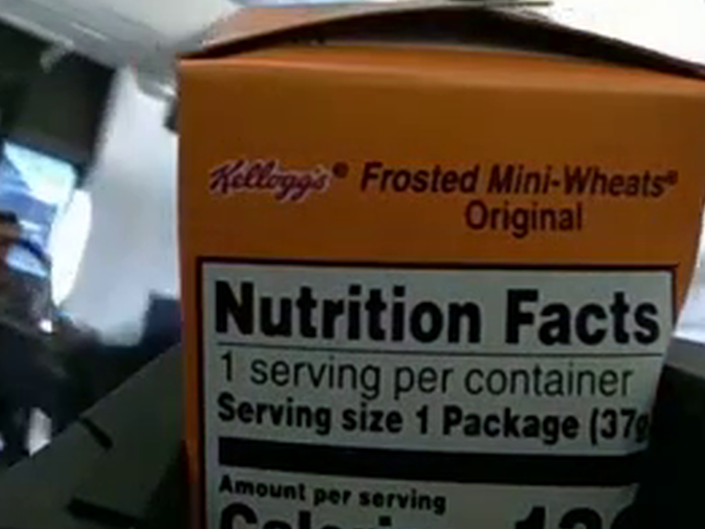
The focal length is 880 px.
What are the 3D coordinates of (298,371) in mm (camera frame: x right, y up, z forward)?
(-4, -8, 68)

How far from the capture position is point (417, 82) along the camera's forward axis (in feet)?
0.210

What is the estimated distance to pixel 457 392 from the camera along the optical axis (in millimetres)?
69

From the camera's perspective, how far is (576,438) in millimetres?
71

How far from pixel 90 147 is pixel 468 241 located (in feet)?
14.368

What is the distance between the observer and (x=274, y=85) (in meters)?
0.064

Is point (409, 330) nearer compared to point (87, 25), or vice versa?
point (409, 330)

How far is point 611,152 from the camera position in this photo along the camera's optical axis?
66mm

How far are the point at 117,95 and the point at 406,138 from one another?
14.657ft

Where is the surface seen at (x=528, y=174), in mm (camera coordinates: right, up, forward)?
(13, 7, 66)

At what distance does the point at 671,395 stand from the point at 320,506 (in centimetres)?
2.9

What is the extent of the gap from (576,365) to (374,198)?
0.021 m

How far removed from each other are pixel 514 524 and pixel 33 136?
4356mm

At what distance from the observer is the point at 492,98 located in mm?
65

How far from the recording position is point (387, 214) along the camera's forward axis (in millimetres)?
67

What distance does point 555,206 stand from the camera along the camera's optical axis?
0.067 meters

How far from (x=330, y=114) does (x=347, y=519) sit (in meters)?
0.032

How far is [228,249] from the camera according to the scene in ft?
0.219

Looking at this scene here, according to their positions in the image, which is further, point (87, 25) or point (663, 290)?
point (87, 25)

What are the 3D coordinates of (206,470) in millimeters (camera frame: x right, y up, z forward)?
(-12, -16, 70)
